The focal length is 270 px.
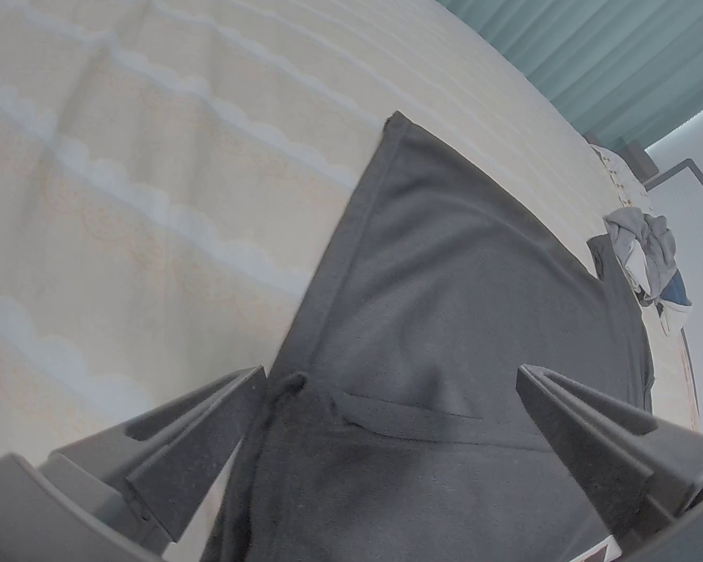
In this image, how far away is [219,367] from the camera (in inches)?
4.09

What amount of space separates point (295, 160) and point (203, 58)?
0.355ft

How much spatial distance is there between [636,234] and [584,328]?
459 mm

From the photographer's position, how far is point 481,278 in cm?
18.2

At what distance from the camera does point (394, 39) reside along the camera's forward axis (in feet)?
0.952

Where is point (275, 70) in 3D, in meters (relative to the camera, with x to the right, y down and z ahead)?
(-0.062, -0.155, 0.167)

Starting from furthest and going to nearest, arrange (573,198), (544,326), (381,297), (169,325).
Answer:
(573,198), (544,326), (381,297), (169,325)

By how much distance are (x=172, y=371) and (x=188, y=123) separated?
0.410ft

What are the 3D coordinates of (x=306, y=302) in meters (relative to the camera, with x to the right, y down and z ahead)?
(-0.021, 0.010, 0.126)

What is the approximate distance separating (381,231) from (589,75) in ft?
5.815

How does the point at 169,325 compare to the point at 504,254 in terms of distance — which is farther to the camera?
the point at 504,254

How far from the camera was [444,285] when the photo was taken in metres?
0.164

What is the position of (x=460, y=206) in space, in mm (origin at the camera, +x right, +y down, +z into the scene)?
(85, -58, 198)

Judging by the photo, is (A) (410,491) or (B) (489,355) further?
(B) (489,355)

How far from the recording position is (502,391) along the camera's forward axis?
157 mm

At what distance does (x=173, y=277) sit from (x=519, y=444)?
0.216m

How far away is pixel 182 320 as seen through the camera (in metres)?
0.102

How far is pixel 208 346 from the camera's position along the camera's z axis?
0.343 feet

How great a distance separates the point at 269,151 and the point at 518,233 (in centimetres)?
22.4

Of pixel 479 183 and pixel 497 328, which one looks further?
pixel 479 183

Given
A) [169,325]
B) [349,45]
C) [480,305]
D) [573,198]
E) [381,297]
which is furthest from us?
[573,198]

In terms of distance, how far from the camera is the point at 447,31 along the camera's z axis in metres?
0.462

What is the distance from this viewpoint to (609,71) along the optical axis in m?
0.790
